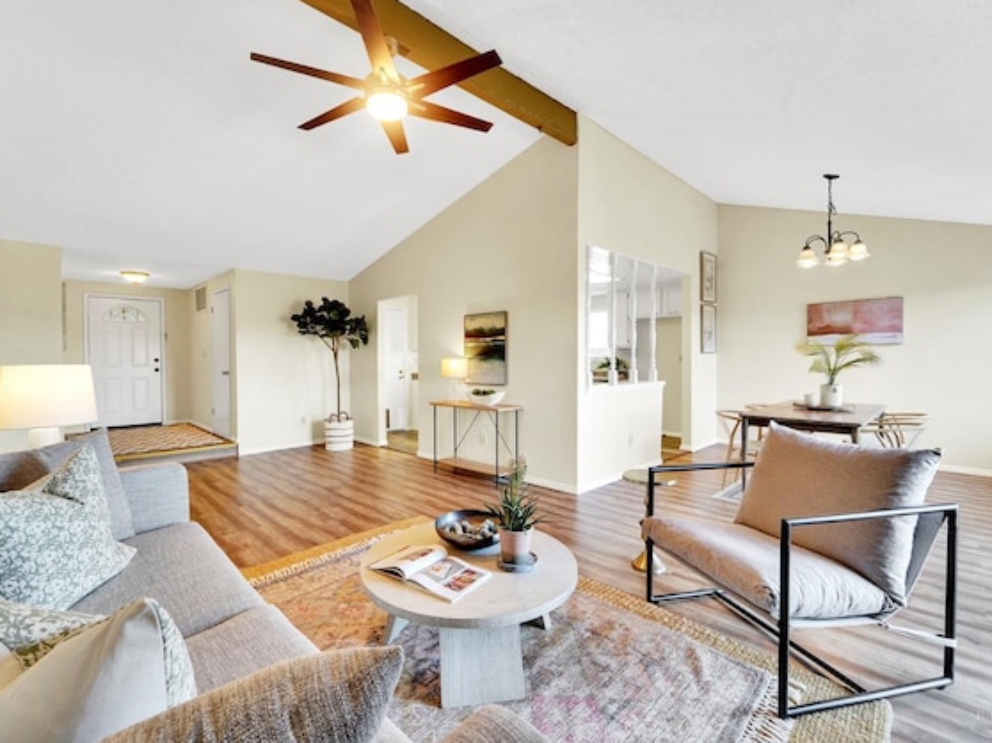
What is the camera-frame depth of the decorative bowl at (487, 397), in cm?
463.3
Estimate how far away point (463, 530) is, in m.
2.01
